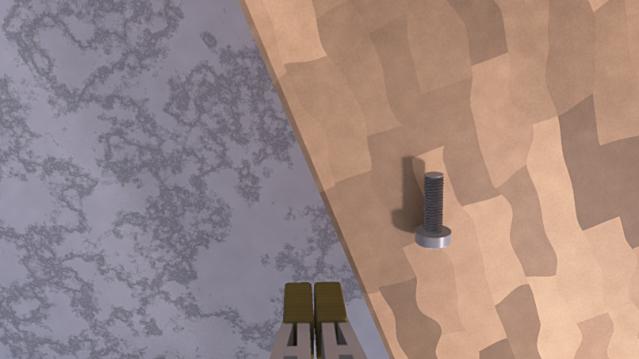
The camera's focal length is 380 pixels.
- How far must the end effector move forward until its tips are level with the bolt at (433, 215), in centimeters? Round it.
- 1 centimeter.
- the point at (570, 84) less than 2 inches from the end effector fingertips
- No.
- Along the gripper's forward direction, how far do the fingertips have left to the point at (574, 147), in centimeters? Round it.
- 2 centimeters.
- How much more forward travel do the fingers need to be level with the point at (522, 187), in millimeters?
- 19 millimeters.
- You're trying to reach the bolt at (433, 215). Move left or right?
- Right.
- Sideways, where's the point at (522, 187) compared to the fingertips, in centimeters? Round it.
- 7 centimeters right.
